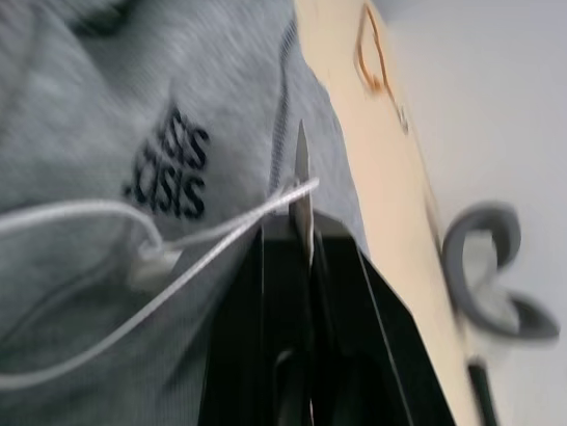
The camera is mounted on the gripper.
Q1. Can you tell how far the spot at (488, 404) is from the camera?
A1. Around 17.6in

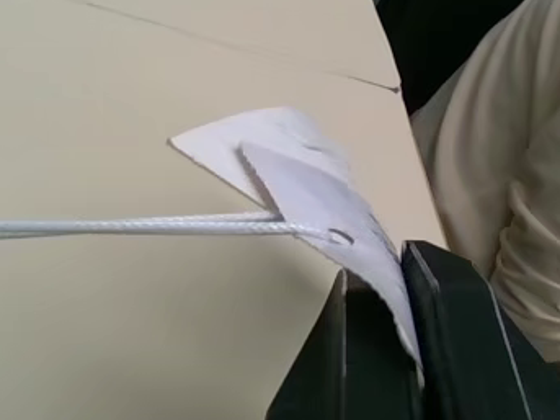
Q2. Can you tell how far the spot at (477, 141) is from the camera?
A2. Around 21.0in

